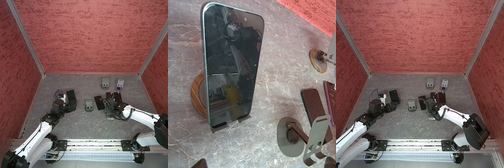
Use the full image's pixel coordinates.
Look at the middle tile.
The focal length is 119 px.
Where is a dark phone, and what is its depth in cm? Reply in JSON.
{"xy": [231, 65], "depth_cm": 14.4}
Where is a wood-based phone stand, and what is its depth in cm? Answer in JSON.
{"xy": [198, 96], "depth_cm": 19.3}
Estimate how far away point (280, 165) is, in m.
0.240
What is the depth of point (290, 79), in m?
0.339
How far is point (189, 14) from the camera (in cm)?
24.3
